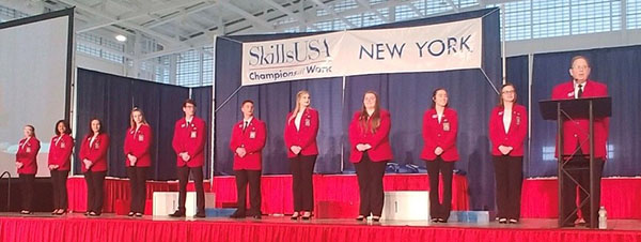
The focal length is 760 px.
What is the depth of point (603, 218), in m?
5.867
